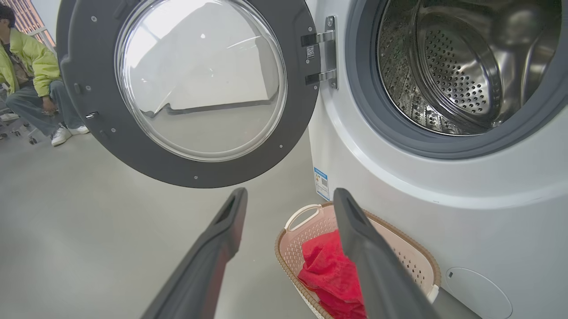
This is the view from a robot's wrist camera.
1. At what distance from the camera does the basket at pixel (279, 247) appear, in inches? Just the number.
17.8
2. From where this photo was taken, how far away is the surface at (223, 20), in inches? Just the number.
13.1
3. How far is the surface at (51, 262) beyond the surface at (473, 120) as seen from the camera, in inches? Just the number.
4.9
4. Range to the surface at (195, 199), in inches? Just the number.
32.1
